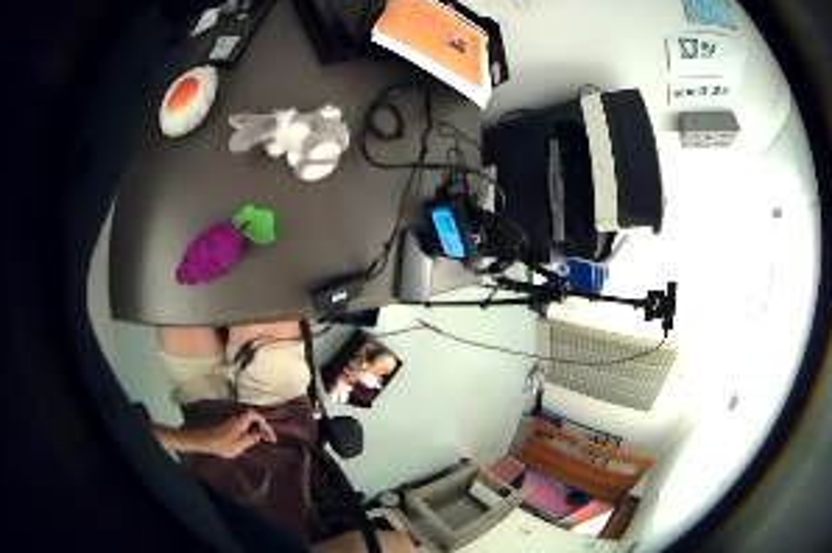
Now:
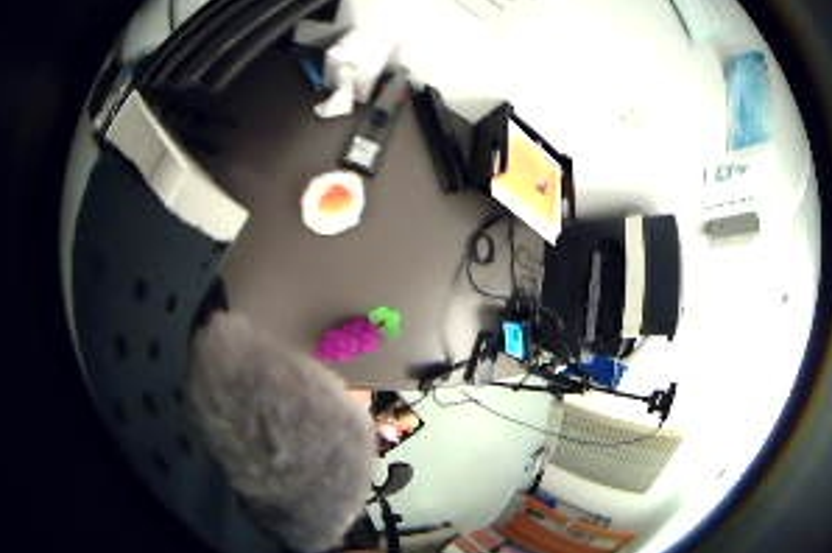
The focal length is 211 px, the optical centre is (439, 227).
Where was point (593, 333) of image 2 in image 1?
[562, 233]
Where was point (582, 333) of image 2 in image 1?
[548, 234]
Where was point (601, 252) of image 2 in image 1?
[558, 140]
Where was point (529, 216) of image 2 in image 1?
[443, 72]
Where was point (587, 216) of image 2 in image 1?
[538, 105]
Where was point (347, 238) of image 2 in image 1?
[208, 138]
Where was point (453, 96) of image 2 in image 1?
out of view
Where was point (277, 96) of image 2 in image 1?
out of view
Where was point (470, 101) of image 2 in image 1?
out of view
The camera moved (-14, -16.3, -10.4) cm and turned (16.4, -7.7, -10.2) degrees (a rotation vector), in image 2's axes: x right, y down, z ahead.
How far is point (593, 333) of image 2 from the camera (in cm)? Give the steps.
In image 1: (562, 233)
Lens distortion: too large to triangulate
Estimated depth ≈ 72.1 cm
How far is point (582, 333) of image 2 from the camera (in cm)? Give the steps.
In image 1: (548, 234)
Lens distortion: too large to triangulate
Estimated depth ≈ 74.1 cm
